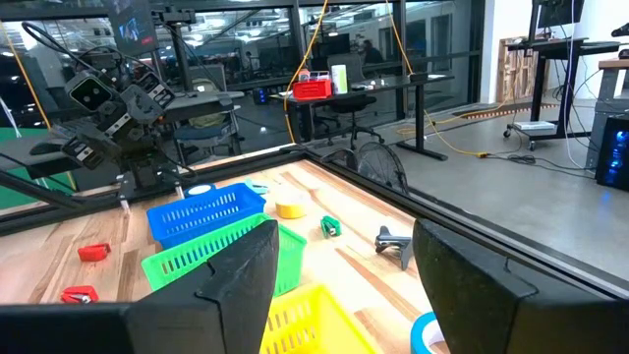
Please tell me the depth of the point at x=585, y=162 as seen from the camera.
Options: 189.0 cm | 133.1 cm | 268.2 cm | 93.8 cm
268.2 cm
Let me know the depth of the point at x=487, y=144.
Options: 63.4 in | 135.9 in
135.9 in
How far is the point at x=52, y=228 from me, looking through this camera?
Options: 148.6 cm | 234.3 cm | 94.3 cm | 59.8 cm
59.8 cm
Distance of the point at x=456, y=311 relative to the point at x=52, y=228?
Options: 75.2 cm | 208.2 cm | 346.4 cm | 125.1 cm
75.2 cm
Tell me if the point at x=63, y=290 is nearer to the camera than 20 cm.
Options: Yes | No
No
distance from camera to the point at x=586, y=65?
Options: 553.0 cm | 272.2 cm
272.2 cm
